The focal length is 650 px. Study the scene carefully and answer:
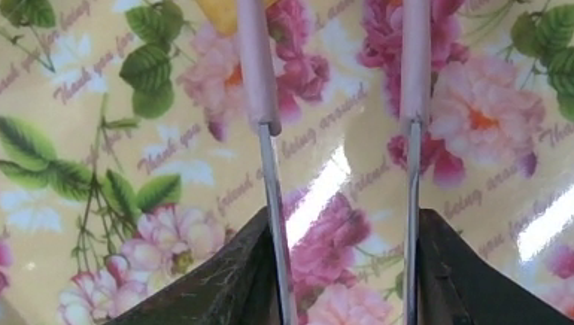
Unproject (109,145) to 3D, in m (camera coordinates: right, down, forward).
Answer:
(-0.056, -0.006, 0.215)

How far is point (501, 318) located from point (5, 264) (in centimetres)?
20.1

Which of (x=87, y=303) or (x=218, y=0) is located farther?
(x=87, y=303)

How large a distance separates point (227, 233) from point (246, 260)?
103 mm

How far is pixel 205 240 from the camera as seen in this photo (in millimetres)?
213

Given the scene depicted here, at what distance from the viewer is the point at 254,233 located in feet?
0.41

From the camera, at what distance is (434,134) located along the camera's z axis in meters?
0.18

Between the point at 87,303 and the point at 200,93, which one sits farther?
the point at 87,303

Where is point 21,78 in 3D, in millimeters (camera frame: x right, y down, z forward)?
(-85, -28, 219)

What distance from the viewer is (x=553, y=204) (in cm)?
17.9

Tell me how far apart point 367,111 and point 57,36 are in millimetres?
102

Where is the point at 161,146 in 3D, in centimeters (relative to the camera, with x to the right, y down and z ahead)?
(-3.8, -0.5, 20.9)

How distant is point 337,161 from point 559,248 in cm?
7.0

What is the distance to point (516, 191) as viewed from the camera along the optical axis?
181mm

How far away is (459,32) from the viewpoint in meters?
0.17

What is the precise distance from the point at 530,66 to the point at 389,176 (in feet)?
0.17

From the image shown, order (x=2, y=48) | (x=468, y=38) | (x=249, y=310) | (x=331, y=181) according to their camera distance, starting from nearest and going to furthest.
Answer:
(x=249, y=310), (x=468, y=38), (x=331, y=181), (x=2, y=48)

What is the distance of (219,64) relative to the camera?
0.647ft

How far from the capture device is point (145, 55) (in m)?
0.20

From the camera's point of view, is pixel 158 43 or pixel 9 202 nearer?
pixel 158 43

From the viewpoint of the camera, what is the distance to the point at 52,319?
0.782ft

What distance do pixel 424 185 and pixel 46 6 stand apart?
0.428 ft

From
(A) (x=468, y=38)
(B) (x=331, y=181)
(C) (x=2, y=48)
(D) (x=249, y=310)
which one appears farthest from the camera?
(C) (x=2, y=48)
